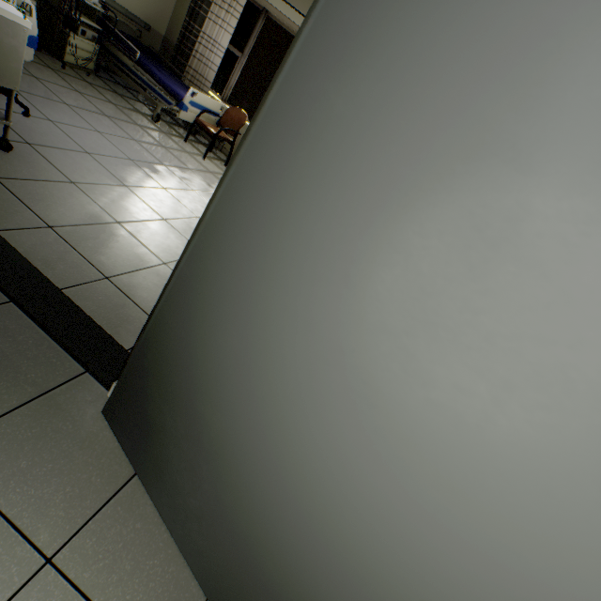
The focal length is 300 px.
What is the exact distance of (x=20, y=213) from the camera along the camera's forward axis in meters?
1.85

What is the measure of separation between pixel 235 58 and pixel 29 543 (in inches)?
278

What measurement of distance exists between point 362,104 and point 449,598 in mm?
1025

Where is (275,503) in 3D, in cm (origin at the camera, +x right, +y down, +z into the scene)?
(-7, 57, 84)

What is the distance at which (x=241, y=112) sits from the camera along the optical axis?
16.7ft

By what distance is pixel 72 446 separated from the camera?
1.17m

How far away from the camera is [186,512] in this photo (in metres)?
1.06

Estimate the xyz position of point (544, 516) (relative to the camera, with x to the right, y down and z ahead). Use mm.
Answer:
(424, 375, 523)

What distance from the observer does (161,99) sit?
15.0 feet

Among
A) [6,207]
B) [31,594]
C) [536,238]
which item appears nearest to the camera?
[536,238]

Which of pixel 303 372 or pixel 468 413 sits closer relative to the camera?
pixel 468 413

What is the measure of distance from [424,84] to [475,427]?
63 cm

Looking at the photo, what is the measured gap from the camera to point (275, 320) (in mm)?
767

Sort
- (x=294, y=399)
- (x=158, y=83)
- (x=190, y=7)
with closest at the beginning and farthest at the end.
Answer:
(x=294, y=399) → (x=158, y=83) → (x=190, y=7)

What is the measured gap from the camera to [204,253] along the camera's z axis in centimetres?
87

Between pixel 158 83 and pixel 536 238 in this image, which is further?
pixel 158 83

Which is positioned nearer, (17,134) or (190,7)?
(17,134)

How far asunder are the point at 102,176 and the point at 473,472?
3362 millimetres

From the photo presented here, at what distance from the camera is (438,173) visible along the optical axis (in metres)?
0.55

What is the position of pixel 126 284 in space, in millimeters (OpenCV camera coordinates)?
(-1127, -106, 1943)

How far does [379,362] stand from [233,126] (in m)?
5.60

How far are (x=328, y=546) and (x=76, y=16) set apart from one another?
5.97m

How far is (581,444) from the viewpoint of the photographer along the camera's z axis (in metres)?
0.49
